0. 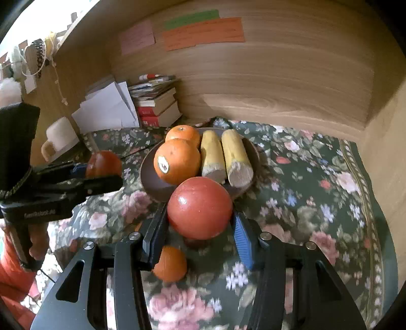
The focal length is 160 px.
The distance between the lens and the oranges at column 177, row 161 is 199mm.
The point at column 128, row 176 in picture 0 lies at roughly 275mm from the camera.
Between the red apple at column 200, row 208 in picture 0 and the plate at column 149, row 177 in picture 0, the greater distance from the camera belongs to the plate.
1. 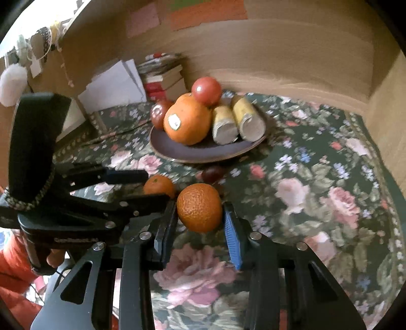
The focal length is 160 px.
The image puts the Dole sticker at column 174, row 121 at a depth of 194mm.
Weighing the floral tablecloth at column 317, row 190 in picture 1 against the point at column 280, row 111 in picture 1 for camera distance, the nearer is the floral tablecloth at column 317, row 190 in picture 1.
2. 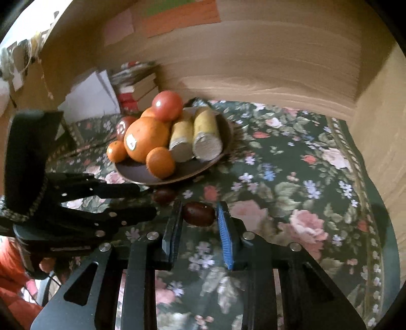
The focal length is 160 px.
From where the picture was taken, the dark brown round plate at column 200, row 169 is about 179mm away.
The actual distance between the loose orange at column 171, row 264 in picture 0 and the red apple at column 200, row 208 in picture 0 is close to 70mm.
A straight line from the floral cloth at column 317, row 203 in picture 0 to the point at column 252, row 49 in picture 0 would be 313mm long.
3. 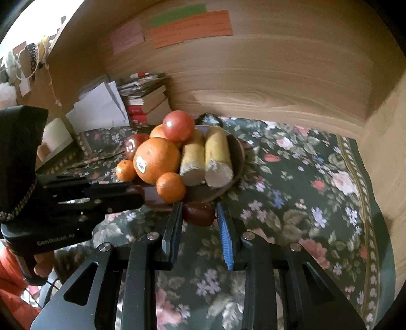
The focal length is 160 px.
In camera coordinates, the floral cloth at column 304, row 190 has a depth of 176mm.
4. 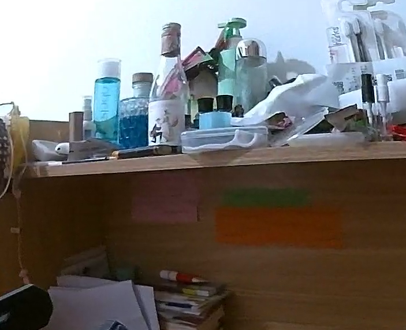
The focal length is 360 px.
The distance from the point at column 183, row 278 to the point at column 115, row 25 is 539mm.
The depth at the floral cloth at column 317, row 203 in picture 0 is 171mm.
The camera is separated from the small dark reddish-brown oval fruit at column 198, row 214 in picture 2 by 114mm.
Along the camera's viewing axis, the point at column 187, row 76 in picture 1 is 395mm out.
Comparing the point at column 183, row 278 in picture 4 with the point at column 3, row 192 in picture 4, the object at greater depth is the point at column 183, row 278 in picture 4.
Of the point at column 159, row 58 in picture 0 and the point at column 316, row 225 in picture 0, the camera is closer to the point at column 316, row 225 in picture 0.
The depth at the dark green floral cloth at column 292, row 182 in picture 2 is 167mm.
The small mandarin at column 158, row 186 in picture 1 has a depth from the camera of 152mm.
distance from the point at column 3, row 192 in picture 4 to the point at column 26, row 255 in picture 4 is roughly 117mm
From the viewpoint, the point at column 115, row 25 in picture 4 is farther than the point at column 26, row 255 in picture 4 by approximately 196mm.
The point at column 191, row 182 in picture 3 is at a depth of 204mm.
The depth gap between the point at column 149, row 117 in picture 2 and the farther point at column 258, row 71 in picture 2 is 71mm.
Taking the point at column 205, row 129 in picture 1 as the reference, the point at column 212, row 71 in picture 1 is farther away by 154mm.
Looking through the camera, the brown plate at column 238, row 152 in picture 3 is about 226mm away.
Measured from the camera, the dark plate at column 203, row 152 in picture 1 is 208mm away.
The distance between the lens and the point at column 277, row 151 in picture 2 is 204mm.
